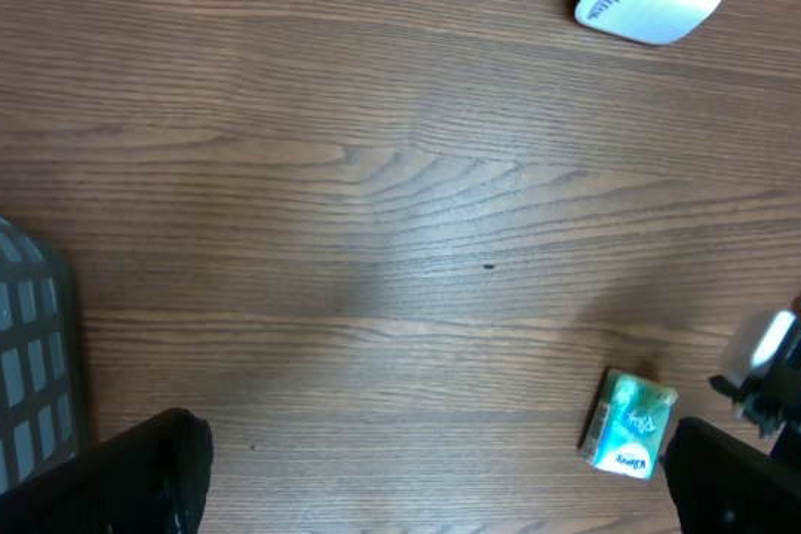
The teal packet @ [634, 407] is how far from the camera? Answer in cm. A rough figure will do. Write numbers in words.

thirty-seven centimetres

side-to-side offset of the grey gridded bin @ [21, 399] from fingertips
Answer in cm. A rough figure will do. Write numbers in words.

twenty centimetres left

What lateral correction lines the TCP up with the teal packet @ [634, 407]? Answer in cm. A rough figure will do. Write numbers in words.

fifteen centimetres right

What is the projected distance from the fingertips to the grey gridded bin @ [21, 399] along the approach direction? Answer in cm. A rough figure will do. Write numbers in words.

eleven centimetres

